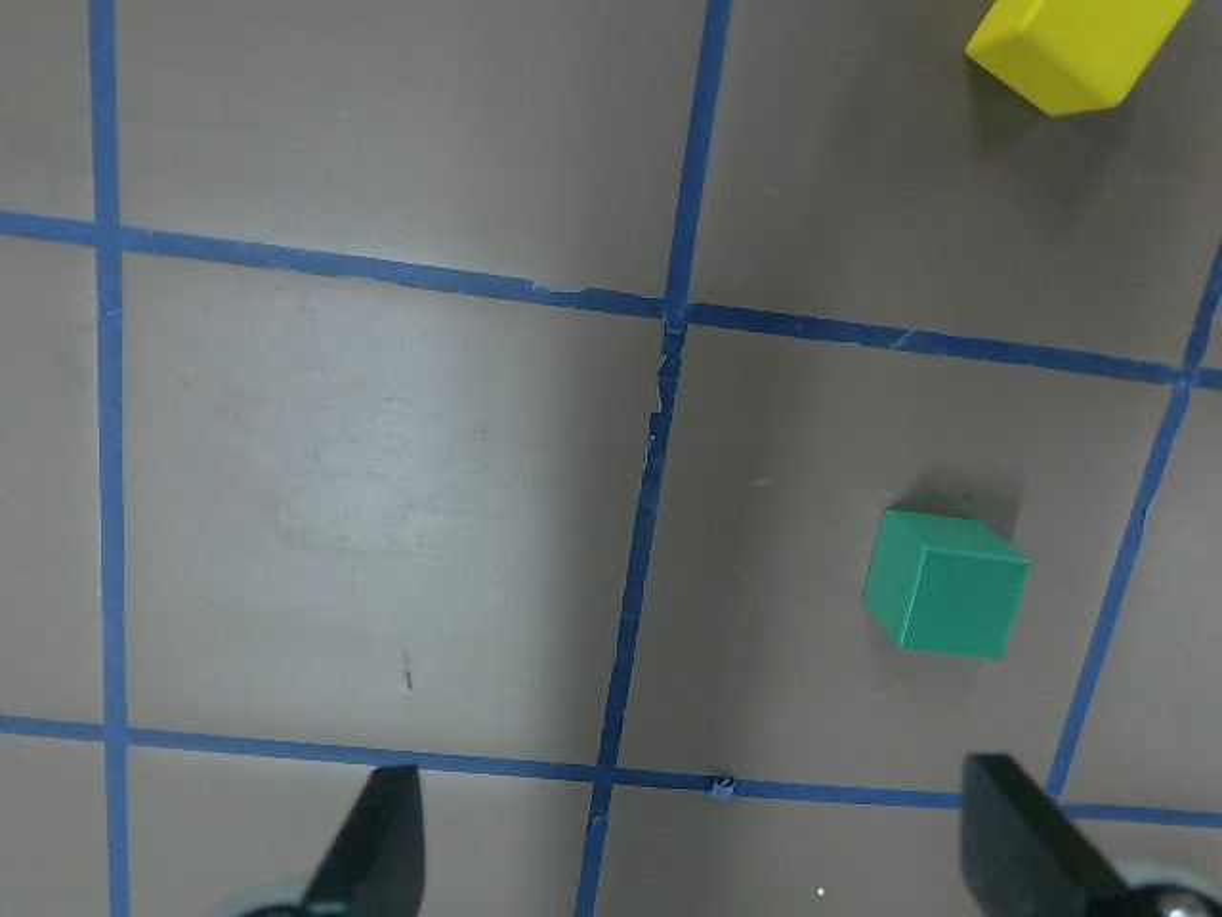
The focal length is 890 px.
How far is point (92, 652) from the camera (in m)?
0.421
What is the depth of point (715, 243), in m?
0.383
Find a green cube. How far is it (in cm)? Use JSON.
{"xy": [944, 591], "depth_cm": 38.1}
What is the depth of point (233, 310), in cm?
38.0
